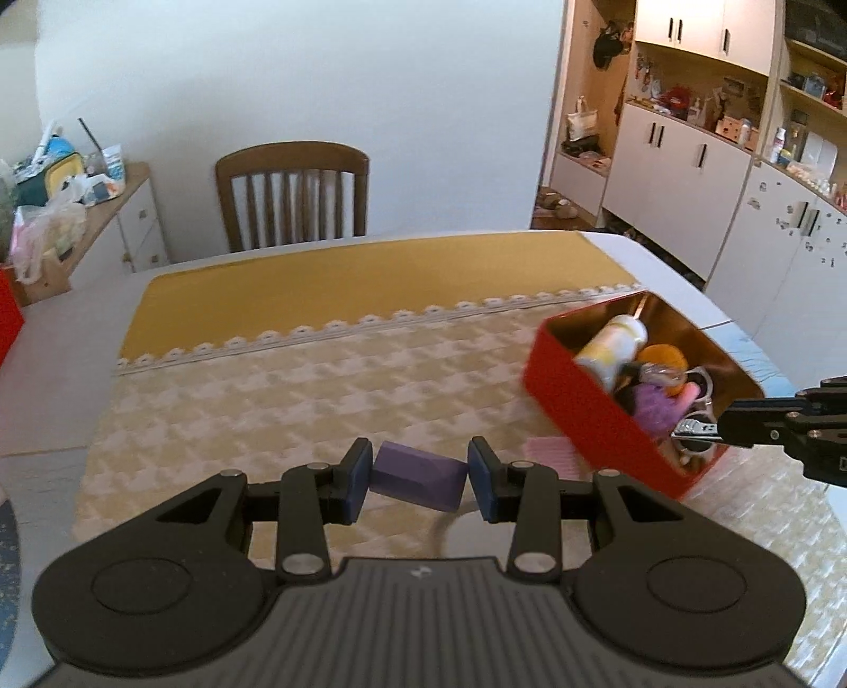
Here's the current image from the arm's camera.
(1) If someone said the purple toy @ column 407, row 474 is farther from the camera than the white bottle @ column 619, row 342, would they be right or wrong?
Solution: wrong
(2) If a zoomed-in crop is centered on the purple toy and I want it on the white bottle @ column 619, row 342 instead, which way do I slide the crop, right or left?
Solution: right
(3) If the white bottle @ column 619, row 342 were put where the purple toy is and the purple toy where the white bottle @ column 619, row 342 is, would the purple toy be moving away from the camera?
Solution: yes
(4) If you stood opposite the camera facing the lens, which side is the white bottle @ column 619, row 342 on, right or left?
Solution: left
